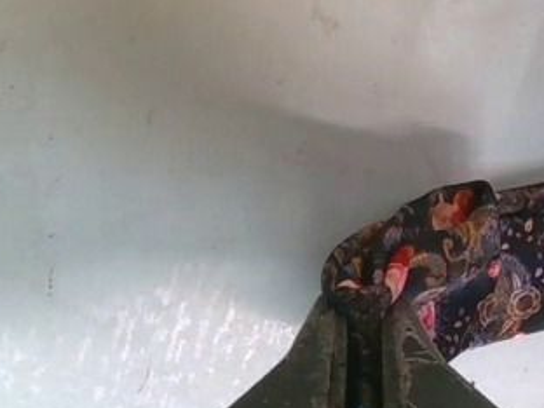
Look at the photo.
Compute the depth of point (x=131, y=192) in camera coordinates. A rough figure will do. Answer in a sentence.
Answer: Point (x=131, y=192) sits 0.15 m from the camera.
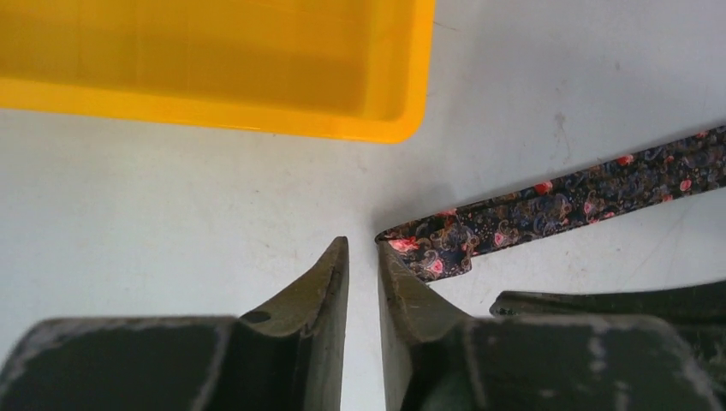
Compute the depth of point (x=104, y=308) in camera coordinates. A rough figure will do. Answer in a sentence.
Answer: Point (x=104, y=308) sits 0.22 m from the camera.
